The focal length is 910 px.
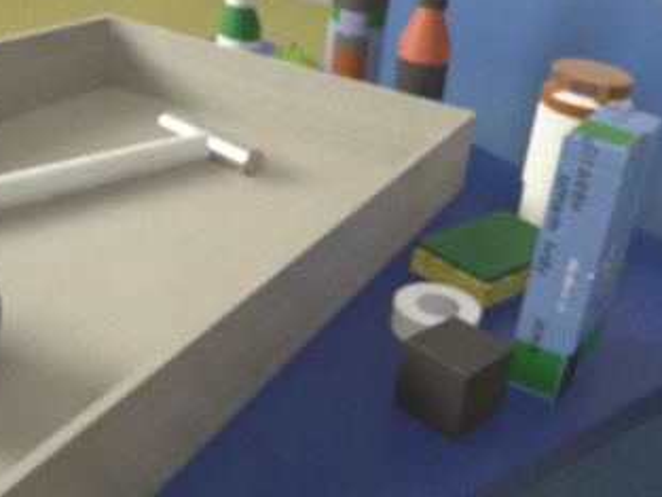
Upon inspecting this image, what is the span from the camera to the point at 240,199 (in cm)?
77.8

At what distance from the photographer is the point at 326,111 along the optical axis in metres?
0.896

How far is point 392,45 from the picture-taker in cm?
130.2

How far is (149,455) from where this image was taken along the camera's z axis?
0.443 m

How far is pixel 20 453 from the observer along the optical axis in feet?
1.556

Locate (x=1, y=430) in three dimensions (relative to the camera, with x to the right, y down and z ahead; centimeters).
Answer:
(-16.9, 9.4, 48.9)

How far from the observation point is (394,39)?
129.6 centimetres

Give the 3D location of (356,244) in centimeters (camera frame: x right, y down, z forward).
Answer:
(1.8, -0.3, 63.2)

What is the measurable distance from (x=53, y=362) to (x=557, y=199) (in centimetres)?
30.6

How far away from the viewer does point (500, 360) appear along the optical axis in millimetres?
516

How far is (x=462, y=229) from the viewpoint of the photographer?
0.716m

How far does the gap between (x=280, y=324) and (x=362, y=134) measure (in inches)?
14.96

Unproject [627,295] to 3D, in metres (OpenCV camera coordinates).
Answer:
(0.237, 0.037, 0.706)

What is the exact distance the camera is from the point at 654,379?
59.8 cm
